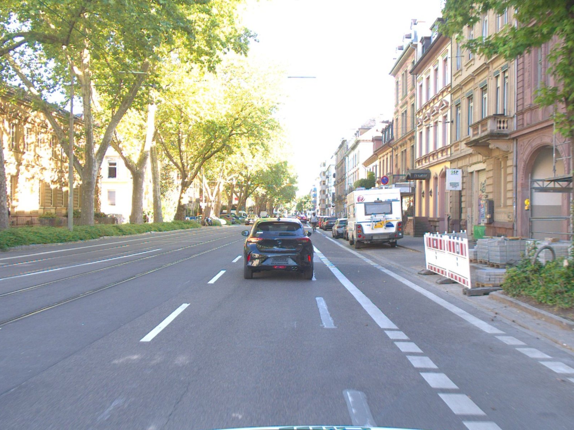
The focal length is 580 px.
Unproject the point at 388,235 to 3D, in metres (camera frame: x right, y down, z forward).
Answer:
(4.90, 0.96, 27.90)

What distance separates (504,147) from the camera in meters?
24.2

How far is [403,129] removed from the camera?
51.8m

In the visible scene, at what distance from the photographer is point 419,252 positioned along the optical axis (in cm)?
2483

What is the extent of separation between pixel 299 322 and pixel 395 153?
48268mm

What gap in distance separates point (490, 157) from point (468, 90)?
571cm

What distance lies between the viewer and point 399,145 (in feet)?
170

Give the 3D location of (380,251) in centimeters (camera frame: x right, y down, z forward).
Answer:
(426, 158, 2635)

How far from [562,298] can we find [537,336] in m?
1.73

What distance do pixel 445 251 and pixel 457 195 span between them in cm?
2083

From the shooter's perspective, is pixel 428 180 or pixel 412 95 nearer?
pixel 428 180

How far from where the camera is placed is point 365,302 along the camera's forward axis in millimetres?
10276

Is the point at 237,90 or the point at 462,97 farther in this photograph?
the point at 237,90

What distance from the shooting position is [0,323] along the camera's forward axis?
27.1 ft

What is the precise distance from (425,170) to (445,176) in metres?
3.14

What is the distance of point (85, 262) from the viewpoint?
18.6 meters

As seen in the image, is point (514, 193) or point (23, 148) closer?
point (514, 193)

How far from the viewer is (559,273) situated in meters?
9.66

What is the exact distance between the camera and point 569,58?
375 inches

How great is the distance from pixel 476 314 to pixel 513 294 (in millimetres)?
1566

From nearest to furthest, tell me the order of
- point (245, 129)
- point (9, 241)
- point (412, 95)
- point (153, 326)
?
1. point (153, 326)
2. point (9, 241)
3. point (412, 95)
4. point (245, 129)

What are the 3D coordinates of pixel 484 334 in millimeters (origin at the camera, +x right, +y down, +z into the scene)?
(2693, 1552, 7886)

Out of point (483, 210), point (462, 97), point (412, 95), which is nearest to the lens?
point (483, 210)
